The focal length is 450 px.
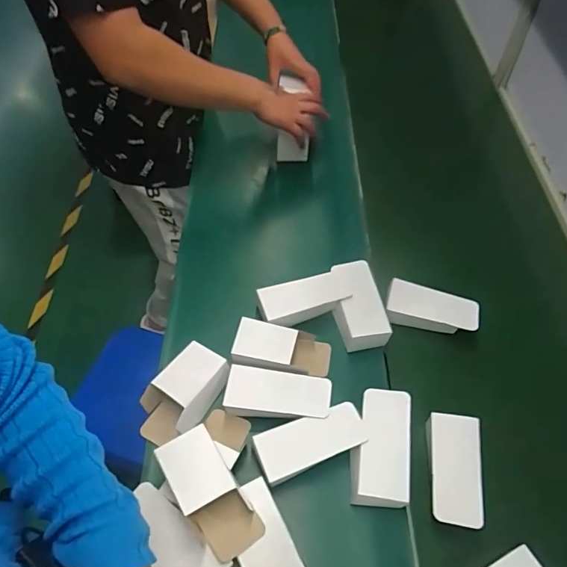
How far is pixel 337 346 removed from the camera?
70.8 cm

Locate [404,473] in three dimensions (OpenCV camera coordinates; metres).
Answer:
(0.152, 0.237, 0.537)

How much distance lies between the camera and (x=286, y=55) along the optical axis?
100.3 centimetres

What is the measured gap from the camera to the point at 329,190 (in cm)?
97.2

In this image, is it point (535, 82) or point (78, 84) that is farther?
point (535, 82)

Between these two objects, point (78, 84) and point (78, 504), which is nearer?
point (78, 504)

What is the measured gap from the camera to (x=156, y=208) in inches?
42.37

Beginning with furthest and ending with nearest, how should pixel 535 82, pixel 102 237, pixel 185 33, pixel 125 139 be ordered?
pixel 102 237
pixel 535 82
pixel 125 139
pixel 185 33

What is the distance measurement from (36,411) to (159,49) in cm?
57.4

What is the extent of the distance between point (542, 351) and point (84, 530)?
0.676m

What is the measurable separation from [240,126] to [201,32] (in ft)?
0.566

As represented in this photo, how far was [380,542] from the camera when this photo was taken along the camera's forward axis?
1.732 feet

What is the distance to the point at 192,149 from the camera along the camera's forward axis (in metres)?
0.993

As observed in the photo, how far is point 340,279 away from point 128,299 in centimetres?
157.0

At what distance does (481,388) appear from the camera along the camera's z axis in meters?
0.739

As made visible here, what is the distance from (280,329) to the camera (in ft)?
2.244

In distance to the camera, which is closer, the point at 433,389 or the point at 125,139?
the point at 433,389

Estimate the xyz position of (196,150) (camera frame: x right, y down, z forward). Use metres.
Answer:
(-0.183, -0.276, 0.997)

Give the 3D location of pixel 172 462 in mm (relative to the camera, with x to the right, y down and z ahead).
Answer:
(-127, 206, 503)

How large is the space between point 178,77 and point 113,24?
107 millimetres

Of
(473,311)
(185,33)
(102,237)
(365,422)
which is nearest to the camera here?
(365,422)

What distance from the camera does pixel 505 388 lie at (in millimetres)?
722

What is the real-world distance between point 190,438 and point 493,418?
50.6 cm
